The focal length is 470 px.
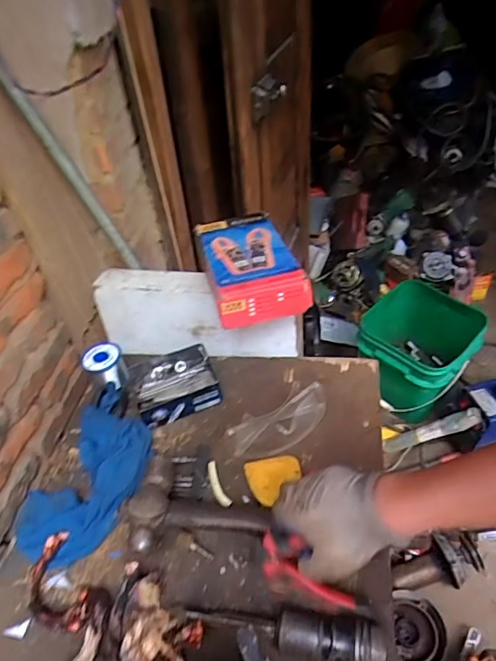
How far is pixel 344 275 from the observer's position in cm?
150.9

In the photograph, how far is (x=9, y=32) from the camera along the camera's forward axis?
520 millimetres

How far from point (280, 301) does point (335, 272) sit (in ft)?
2.984

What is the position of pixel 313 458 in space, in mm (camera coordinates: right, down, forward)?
(89, 174, 635)

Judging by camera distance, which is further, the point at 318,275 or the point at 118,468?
the point at 318,275

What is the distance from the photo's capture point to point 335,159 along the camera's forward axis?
1301mm

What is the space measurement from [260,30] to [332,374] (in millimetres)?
475

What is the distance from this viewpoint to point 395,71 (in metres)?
0.911

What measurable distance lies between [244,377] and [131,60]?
1.601 ft

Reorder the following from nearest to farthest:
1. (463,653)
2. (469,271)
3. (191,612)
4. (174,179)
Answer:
(191,612) < (174,179) < (463,653) < (469,271)

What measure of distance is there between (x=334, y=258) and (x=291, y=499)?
1151mm

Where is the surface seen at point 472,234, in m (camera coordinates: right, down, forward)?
(0.682, -0.291, 1.425)

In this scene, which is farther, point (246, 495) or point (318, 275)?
point (318, 275)

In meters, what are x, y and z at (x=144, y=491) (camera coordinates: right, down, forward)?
(-0.126, 0.195, 0.569)

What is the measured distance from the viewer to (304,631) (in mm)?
466

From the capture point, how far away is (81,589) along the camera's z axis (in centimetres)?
54.9

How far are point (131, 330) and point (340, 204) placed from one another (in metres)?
0.879

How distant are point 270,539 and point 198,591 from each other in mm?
115

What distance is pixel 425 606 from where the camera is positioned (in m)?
1.115

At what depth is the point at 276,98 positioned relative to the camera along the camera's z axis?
723mm

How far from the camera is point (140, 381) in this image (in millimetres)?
731

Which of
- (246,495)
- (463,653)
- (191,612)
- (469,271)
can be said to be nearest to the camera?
(191,612)

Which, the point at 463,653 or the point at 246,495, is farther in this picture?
the point at 463,653
